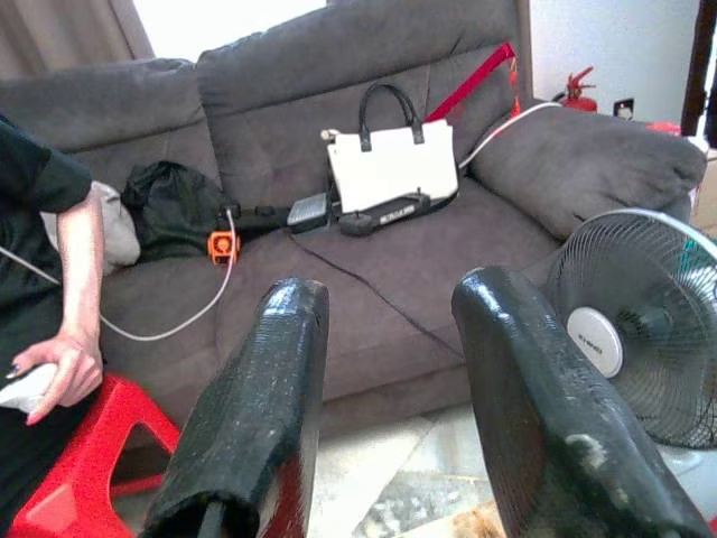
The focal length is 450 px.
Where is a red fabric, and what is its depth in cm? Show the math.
Location: (504, 53)
Edge pixels: (434, 120), (511, 47)
Size in the image = √((511 - 434)² + (120 - 47)²) = 106 px
Actual size ≈ 25.8 cm
Depth = focal length · actual size / size in the image = 450 · 25.8 / 106 = 109.5 cm
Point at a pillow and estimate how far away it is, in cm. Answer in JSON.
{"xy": [568, 165], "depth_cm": 84.8}
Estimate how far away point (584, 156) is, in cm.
83.7
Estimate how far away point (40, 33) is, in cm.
131.3
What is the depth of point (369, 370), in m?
0.864
